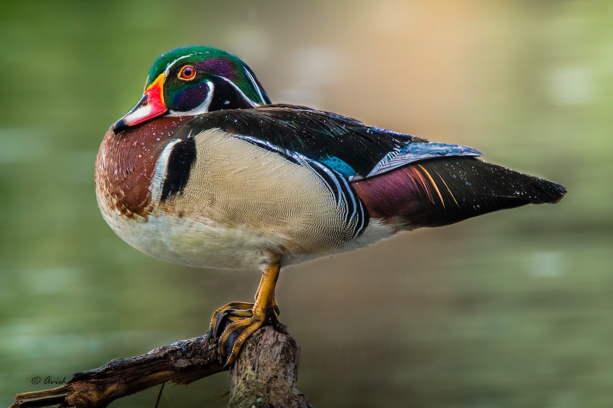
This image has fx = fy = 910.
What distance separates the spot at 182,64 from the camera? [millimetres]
690mm
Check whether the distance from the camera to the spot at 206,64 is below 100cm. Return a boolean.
True
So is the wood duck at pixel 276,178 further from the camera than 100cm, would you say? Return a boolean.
False
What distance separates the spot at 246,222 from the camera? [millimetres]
661mm
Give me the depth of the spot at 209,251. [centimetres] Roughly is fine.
67cm
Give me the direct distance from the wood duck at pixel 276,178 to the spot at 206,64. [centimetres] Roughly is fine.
11cm
